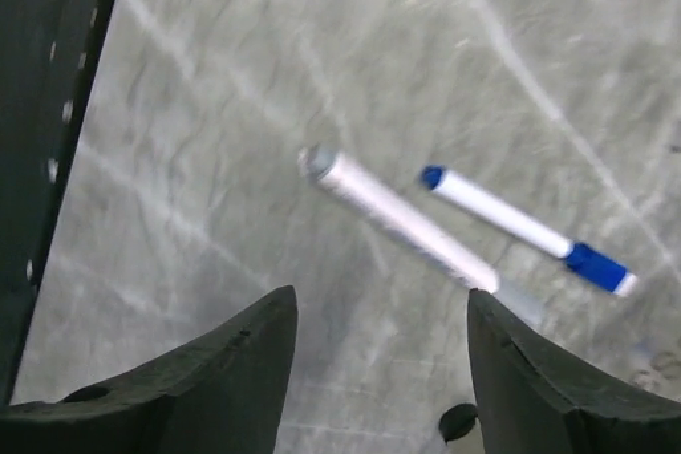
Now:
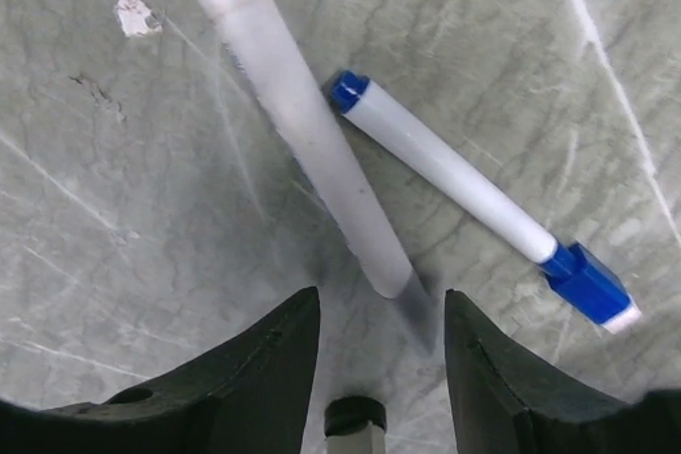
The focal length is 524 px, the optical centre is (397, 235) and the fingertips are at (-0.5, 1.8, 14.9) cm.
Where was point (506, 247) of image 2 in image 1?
[539, 254]
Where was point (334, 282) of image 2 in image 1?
[435, 308]
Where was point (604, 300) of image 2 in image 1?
[612, 272]
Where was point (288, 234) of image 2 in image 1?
[402, 280]
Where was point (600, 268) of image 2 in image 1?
[602, 254]
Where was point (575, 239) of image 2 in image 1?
[580, 239]
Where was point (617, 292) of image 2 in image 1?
[618, 267]
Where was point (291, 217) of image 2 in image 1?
[402, 268]
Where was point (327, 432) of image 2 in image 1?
[445, 438]
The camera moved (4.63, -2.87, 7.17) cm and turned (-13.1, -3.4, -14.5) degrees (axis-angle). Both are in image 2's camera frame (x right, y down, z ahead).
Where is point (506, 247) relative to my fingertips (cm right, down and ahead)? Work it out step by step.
Same point in image 1: (539, 254)
Lens distortion: small
Without the rotation = (539, 254) rotated by (13.1, 3.4, 14.5) degrees = (580, 174)
Disparity in x = 580 - 506 = 74 px
Pixels from centre = 580 - 397 = 183 px
Depth = (focal length * move right - pixels from centre * move ahead) / disparity = (524 * 4.63 - 183 * 7.17) / 74 = (2426.12 - 1312.11) / 74 = 1114.01 / 74 = 15.1 cm
Right of the camera = (x - centre x) * depth / focal length = (506 - 397) * 15.1 / 524 = 3.1 cm
Down from the camera = (y - centre y) * depth / focal length = (247 - 235) * 15.1 / 524 = 0.3 cm
Offset = (right, down, depth) - fingertips = (3.1, 0.3, 15.1) - (-0.5, 1.8, 14.9) = (3.6, -1.5, 0.2) cm
Would the fingertips close on that exact spot? maybe
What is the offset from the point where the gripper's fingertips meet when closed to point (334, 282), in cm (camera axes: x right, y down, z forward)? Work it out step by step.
Same point in image 1: (435, 308)
Lens distortion: small
Without the rotation = (435, 308) rotated by (13.1, 3.4, 14.5) degrees = (461, 200)
Disparity in x = 461 - 334 = 127 px
Pixels from centre = 461 - 397 = 64 px
Depth = (focal length * move right - pixels from centre * move ahead) / disparity = (524 * 4.63 - 64 * 7.17) / 127 = (2426.12 - 458.88) / 127 = 1967.24 / 127 = 15.5 cm
Right of the camera = (x - centre x) * depth / focal length = (334 - 397) * 15.5 / 524 = -1.9 cm
Down from the camera = (y - centre y) * depth / focal length = (282 - 235) * 15.5 / 524 = 1.4 cm
Offset = (right, down, depth) - fingertips = (-1.9, 1.4, 15.5) - (-0.5, 1.8, 14.9) = (-1.4, -0.4, 0.6) cm
Would the fingertips close on that exact spot? maybe
